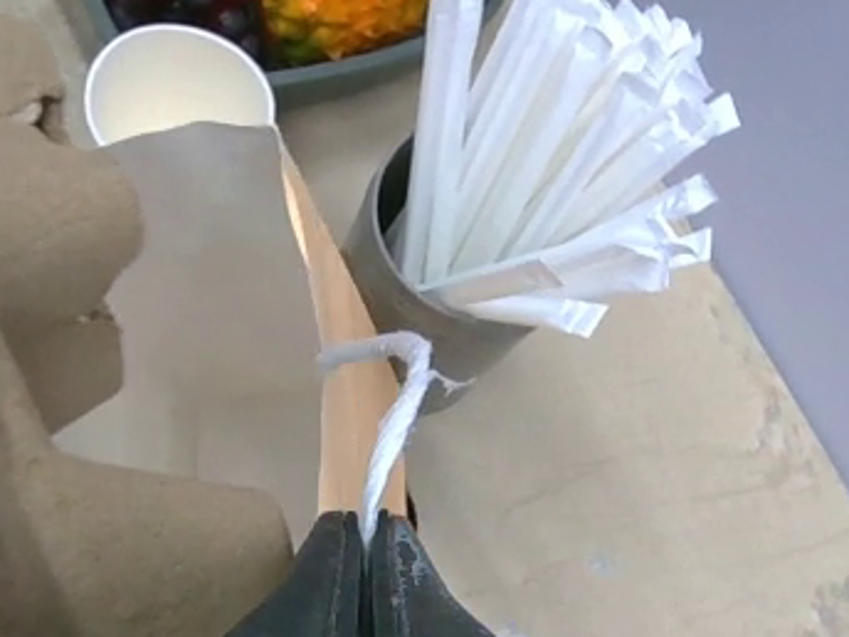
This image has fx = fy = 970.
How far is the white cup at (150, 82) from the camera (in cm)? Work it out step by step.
True size ≈ 8.5 cm
Edges: (84, 90), (261, 69)
Size in pixels = √((261 − 84)² + (90 − 69)²) = 178 px
Depth = focal length × true size ÷ size in pixels = 970 × 8.5 ÷ 178 = 46.3 cm
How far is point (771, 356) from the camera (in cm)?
63.4
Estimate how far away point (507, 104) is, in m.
0.420
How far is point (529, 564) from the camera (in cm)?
55.9
